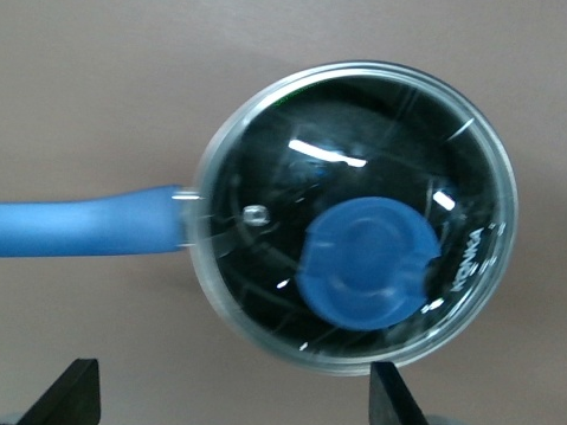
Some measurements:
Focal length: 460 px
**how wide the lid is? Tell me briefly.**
The lid has a width of 17.0 cm.

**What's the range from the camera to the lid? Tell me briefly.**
The camera sees the lid at a depth of 21.4 cm.

